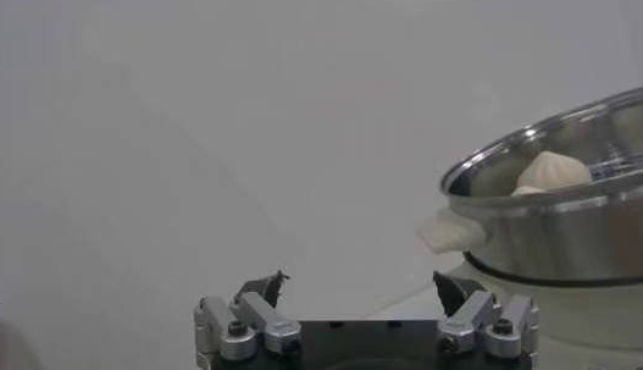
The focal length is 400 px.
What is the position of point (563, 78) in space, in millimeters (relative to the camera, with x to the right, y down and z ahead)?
(413, -181, 665)

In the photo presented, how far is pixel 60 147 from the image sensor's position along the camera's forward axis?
628 millimetres

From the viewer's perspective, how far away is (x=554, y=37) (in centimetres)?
65.3

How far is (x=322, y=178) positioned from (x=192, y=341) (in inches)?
14.03

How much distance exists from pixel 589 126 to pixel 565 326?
0.263 m

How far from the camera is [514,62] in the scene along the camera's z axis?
656 mm

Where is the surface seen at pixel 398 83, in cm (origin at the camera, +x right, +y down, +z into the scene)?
(12.6, -16.5, 65.0)

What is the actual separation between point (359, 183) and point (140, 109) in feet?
1.190

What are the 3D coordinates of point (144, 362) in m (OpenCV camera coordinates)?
(-0.302, 0.302, 0.691)

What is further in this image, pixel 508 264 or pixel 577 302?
pixel 508 264

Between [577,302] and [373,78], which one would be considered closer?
[577,302]

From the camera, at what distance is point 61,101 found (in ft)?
2.029

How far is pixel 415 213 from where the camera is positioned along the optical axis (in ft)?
2.253

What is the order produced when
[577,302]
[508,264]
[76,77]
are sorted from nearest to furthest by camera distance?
[577,302]
[508,264]
[76,77]

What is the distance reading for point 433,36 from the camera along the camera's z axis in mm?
642

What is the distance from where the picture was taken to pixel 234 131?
2.111ft

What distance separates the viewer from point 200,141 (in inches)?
25.26

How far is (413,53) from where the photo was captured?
64.4 centimetres

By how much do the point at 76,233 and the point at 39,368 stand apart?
0.798ft

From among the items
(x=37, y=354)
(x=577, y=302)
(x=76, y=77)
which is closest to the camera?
(x=577, y=302)

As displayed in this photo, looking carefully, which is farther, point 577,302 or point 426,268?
point 426,268

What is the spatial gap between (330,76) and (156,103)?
10.71 inches

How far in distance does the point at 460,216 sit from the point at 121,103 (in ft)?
1.742
